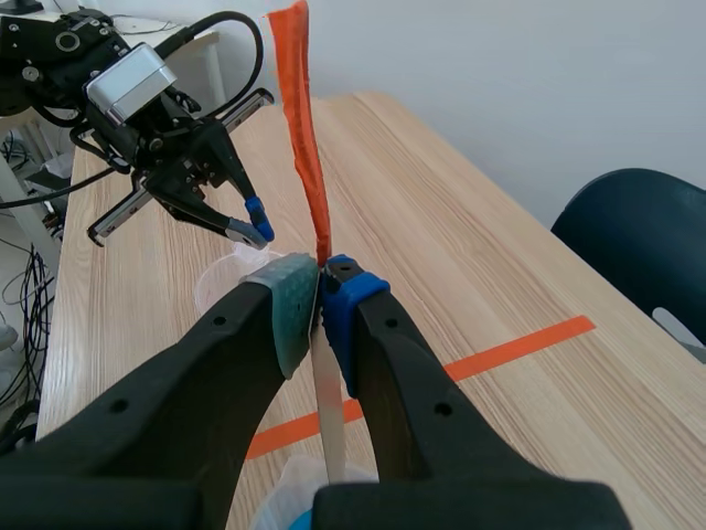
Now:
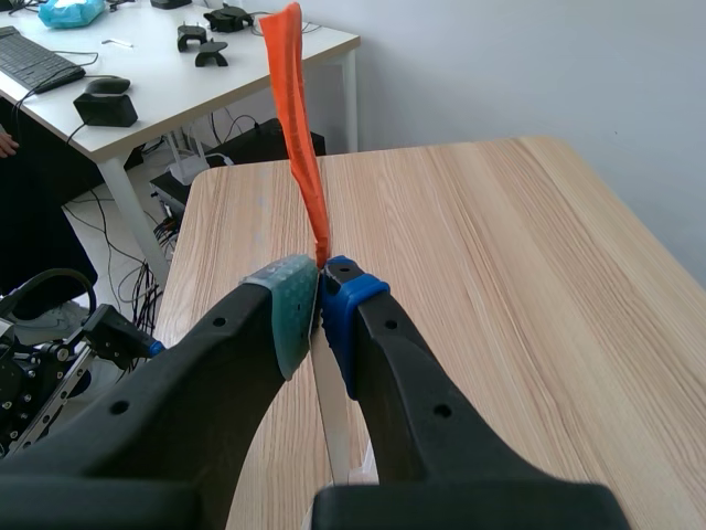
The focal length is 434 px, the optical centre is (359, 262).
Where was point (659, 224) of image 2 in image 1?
[474, 157]
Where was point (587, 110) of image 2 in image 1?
[407, 73]
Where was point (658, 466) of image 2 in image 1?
[440, 257]
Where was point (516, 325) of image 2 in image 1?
[351, 201]
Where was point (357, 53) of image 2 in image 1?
[217, 46]
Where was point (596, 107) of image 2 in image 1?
[412, 70]
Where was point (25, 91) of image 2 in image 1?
out of view
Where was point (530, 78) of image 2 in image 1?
[361, 53]
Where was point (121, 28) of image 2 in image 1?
out of view
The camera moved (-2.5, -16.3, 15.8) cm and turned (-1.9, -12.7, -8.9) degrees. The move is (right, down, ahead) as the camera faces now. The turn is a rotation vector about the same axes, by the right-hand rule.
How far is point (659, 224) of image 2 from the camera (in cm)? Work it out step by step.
Match in image 1: (474, 157)
Lens distortion: small
Without the rotation = (474, 157) rotated by (1.9, 12.7, 8.9) degrees = (605, 160)
Disparity in y = 160 - 224 = -64 px
Pixels from centre = 160 - 262 = -102 px
Depth = (focal length · move down - pixels from centre · move ahead) / disparity = (434 · (-16.3) - (-102) · 15.8) / (-64) = (-7074.2 - (-1611.6)) / (-64) = -5462.6 / (-64) = 85.4 cm
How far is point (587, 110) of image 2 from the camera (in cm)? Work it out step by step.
Match in image 1: (407, 73)
Lens distortion: small
Without the rotation = (407, 73) rotated by (1.9, 12.7, 8.9) degrees = (543, 62)
Disparity in y = 62 - 110 = -48 px
Pixels from centre = 62 - 262 = -200 px
Depth = (focal length · move down - pixels from centre · move ahead) / disparity = (434 · (-16.3) - (-200) · 15.8) / (-48) = (-7074.2 - (-3160)) / (-48) = -3914.2 / (-48) = 81.5 cm
